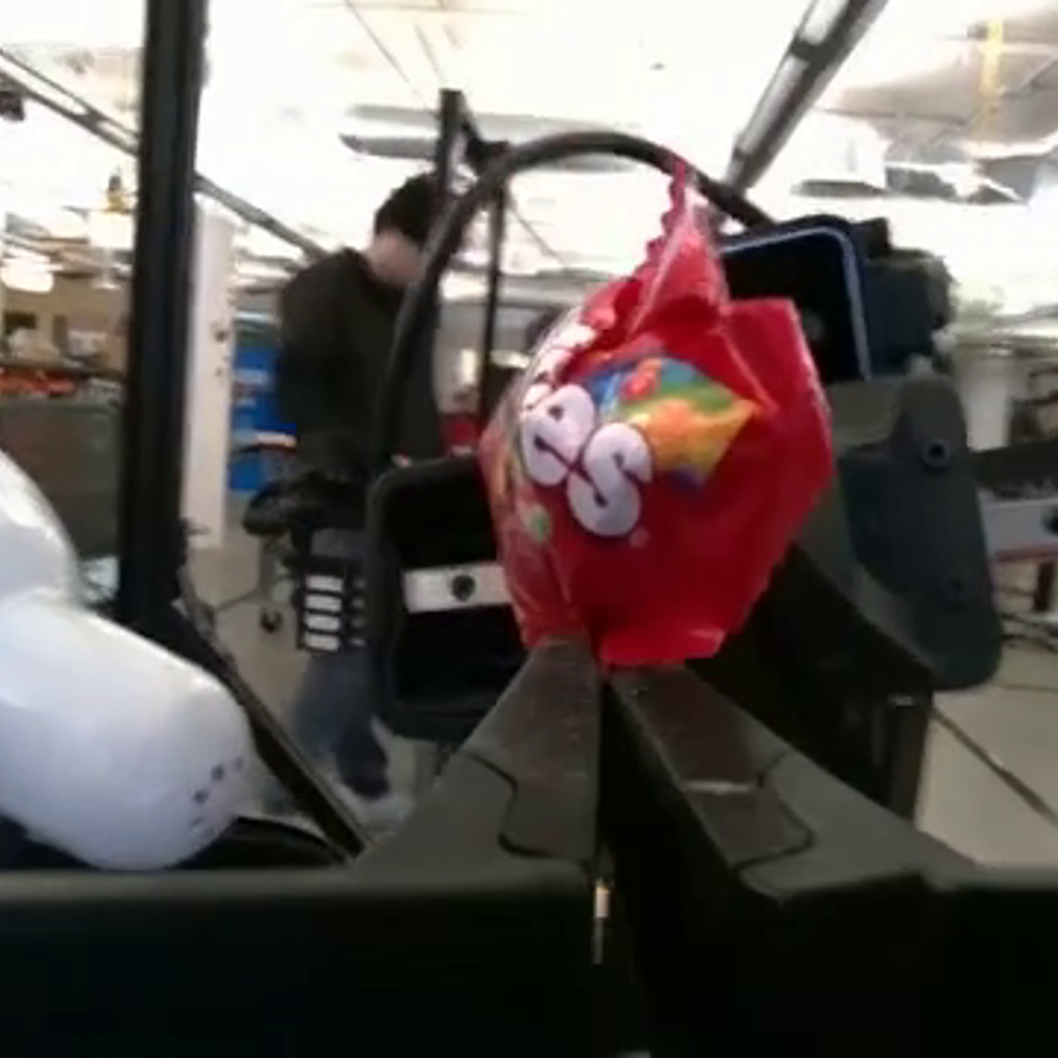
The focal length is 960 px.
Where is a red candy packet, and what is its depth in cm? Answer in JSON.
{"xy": [656, 459], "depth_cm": 10.0}
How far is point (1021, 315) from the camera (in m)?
5.014
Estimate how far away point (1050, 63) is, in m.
4.455
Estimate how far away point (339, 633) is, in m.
2.260
